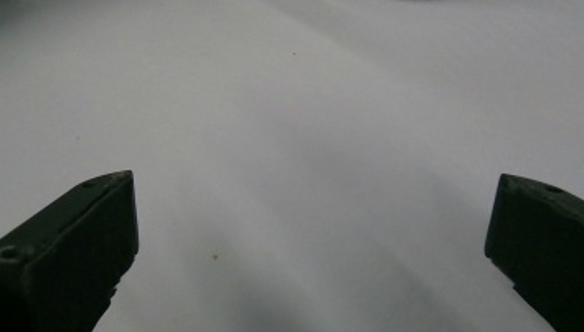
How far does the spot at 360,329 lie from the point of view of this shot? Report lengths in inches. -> 4.4
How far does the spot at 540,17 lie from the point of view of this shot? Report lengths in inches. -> 7.4
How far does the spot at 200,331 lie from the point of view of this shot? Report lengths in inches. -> 4.5
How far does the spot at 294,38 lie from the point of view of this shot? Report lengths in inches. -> 7.8
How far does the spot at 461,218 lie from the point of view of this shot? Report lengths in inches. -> 5.1
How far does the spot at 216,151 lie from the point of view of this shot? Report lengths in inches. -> 6.2
